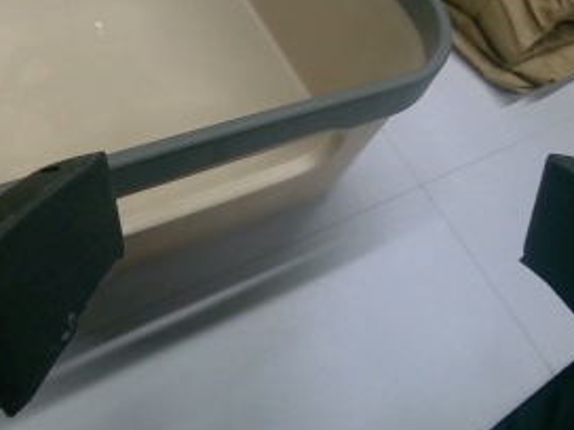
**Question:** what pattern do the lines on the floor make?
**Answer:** a grid of thin straight lines

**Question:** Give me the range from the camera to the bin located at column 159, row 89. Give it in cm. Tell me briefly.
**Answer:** It's roughly 22.5 cm from the lens.

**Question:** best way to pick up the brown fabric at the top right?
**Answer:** Pinch one of its raised folds and lift slowly so it doesn't slip out.

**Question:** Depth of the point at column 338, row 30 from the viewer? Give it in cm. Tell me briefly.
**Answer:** It's roughly 20.9 cm from the lens.

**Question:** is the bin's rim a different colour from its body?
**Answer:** Yes, the rim is grey and the body is beige.

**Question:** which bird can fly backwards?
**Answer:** hummingbird

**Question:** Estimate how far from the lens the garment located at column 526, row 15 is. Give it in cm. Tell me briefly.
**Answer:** The garment located at column 526, row 15 sits about 28.9 cm away.

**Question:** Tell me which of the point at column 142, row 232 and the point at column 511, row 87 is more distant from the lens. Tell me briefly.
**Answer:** The point at column 511, row 87 is the farther one.

